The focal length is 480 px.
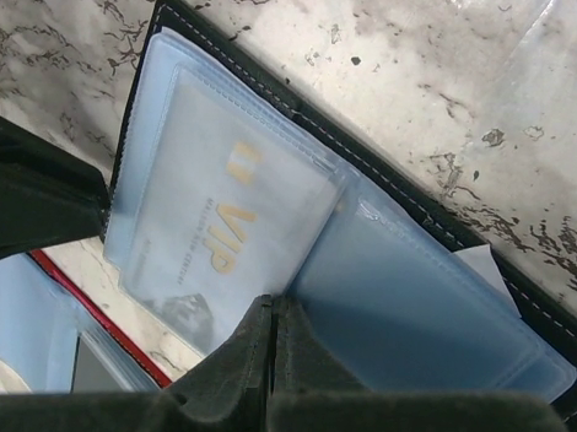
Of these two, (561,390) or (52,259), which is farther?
(52,259)

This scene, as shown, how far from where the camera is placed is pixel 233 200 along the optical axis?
0.142 meters

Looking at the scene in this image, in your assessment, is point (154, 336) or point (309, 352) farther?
point (154, 336)

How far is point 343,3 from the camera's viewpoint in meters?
0.116

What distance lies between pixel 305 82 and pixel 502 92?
0.164 ft

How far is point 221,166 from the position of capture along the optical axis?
0.141m

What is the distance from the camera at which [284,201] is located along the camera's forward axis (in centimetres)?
13.2

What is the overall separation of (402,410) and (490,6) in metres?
0.093

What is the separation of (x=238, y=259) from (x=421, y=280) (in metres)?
0.058

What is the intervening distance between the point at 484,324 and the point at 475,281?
10mm

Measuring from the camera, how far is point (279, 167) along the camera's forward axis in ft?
0.425

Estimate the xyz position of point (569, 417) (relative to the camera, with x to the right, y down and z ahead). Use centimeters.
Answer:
(6.5, 4.7, 10.7)

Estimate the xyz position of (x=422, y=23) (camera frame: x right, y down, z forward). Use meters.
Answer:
(0.030, -0.042, 0.107)

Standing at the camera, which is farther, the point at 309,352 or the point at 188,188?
the point at 188,188

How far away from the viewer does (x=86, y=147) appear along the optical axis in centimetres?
19.6

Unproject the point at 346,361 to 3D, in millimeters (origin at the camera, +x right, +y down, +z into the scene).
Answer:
(17, 42, 136)

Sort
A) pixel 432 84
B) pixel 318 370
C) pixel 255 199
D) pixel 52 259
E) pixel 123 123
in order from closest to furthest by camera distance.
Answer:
pixel 318 370 → pixel 432 84 → pixel 255 199 → pixel 123 123 → pixel 52 259

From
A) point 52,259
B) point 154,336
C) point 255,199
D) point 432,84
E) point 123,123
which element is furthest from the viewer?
point 52,259

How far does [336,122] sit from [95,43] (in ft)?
0.330

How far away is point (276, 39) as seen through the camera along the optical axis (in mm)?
130

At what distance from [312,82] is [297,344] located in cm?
6.7

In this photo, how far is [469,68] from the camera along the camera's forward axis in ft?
0.340

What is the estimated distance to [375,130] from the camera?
0.121 m
